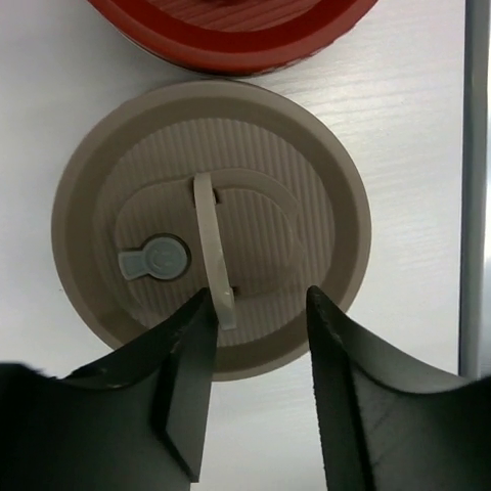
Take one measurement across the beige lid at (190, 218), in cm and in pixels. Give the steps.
Real size ≈ 11.0 cm
Edges: (61, 179), (364, 271)
Size in the image = √((364 - 61)² + (271 - 179)²) = 317 px
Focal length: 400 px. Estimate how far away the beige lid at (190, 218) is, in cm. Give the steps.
Depth = focal length · real size / size in the image = 400 · 11.0 / 317 = 13.9 cm
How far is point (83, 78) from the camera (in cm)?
17.5
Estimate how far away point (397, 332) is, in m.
0.237
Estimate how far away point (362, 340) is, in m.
0.094
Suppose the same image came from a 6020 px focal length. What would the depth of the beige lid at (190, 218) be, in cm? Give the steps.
Depth = focal length · real size / size in the image = 6020 · 11.0 / 317 = 208.9 cm
